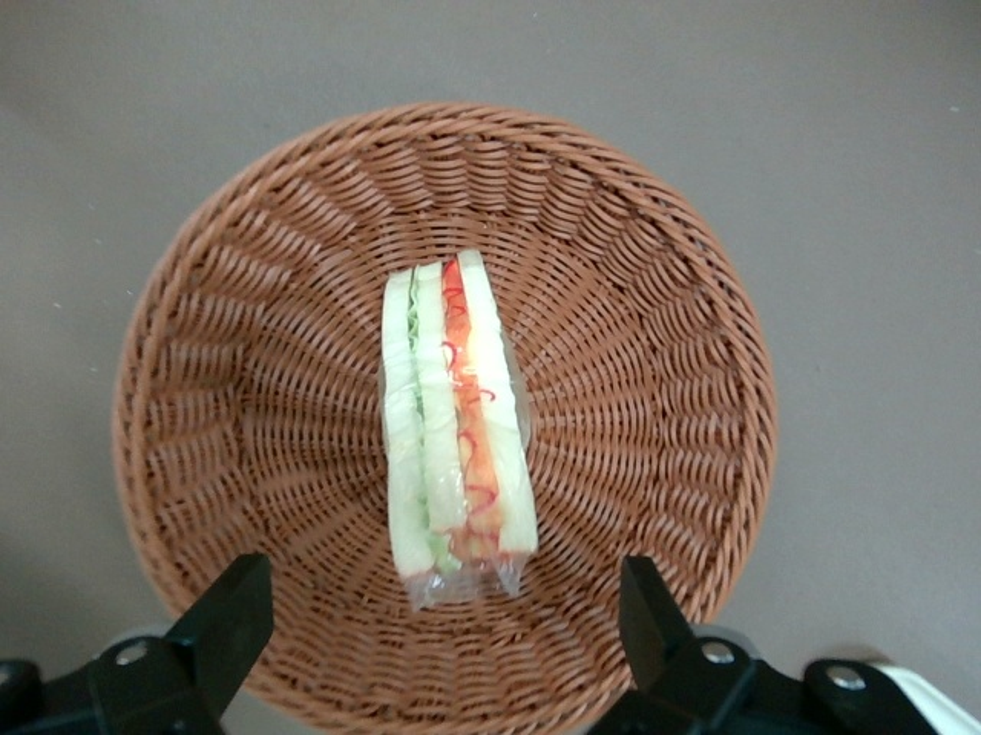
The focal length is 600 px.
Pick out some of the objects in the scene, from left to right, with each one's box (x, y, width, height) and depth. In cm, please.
- brown wicker basket: [115, 104, 661, 629], 29.6 cm
- wrapped sandwich: [382, 251, 156, 358], 19.3 cm

